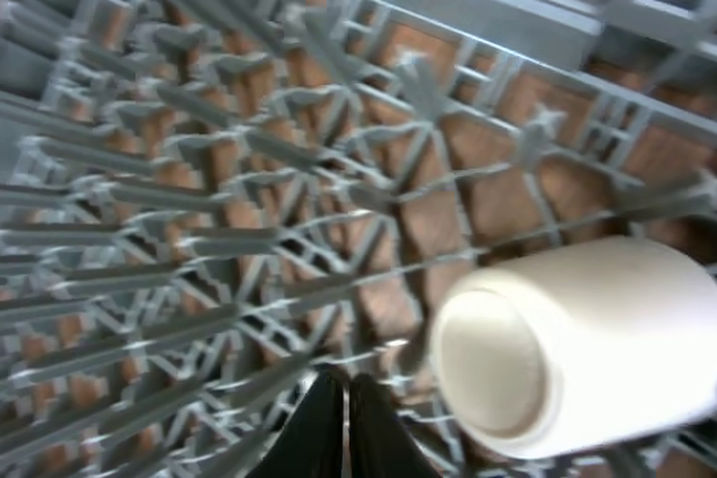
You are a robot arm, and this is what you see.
1. Determine the axial distance between the fingertips and the smooth white cup.
The forward distance from the fingertips along the gripper's axis to the smooth white cup is 0.033 m.
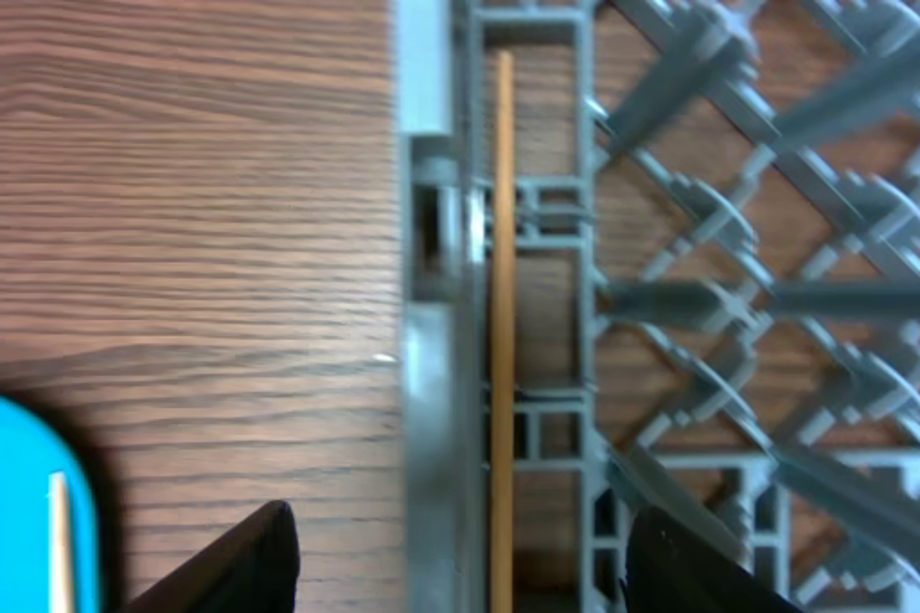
2. Determine the axial distance between the fingertips and the wooden chopstick near column 504, row 288.
The forward distance from the fingertips along the gripper's axis to the wooden chopstick near column 504, row 288 is 0.103 m.
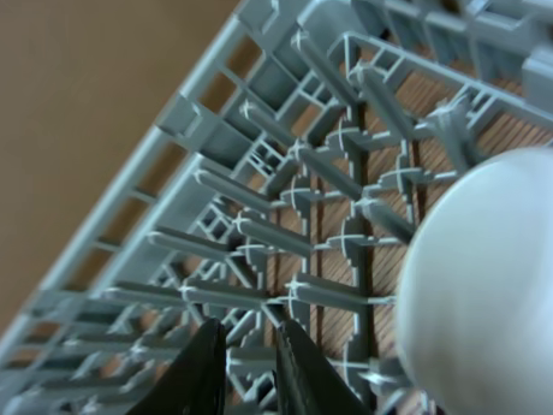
3. Determine the axial distance between the fingertips and the grey rack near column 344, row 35.
The forward distance from the fingertips along the gripper's axis to the grey rack is 0.267 m.
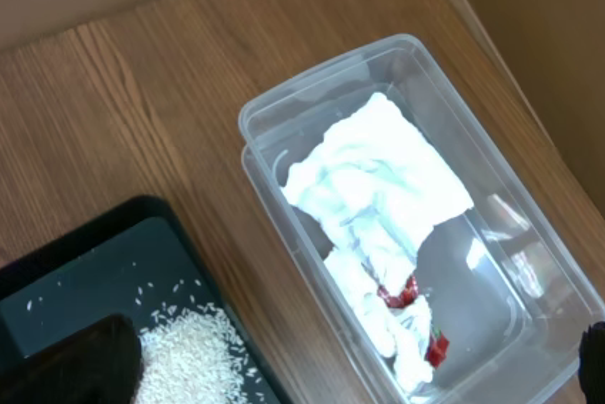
4. Determine the axial distance between the fingertips and the black tray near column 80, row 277.
The forward distance from the fingertips along the gripper's axis to the black tray is 0.247 m.
